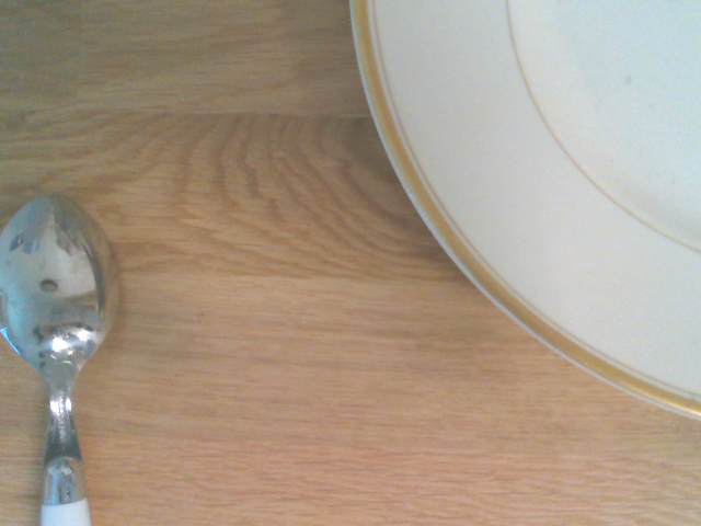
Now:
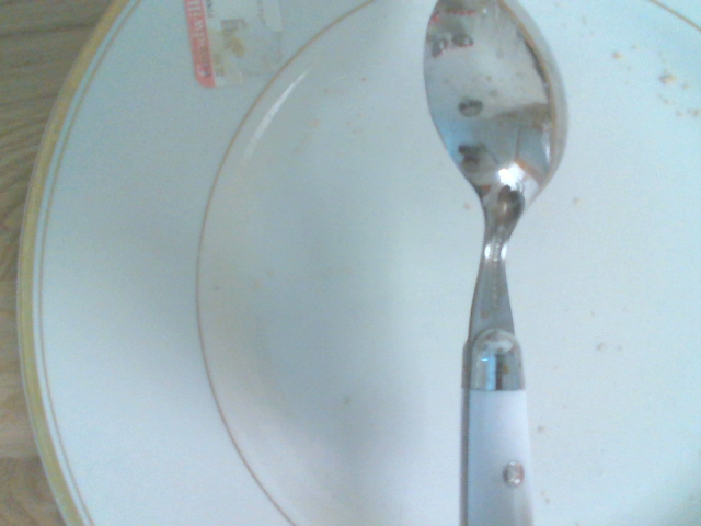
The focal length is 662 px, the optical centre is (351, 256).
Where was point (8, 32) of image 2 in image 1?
out of view
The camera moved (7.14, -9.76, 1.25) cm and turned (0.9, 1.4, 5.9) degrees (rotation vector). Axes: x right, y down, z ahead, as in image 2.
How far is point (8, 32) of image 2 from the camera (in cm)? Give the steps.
Same point in image 1: out of view, so can't triangulate
Depth ≈ 20.0 cm
